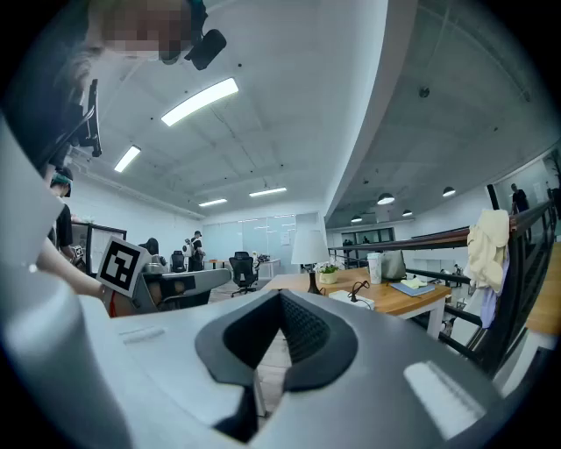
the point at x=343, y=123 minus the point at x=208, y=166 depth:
-6.8 feet.
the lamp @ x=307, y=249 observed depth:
2.1 feet.
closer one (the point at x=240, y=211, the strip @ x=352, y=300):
The strip @ x=352, y=300.
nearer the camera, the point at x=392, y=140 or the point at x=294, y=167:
The point at x=392, y=140.
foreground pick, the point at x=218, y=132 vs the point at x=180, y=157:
The point at x=218, y=132.
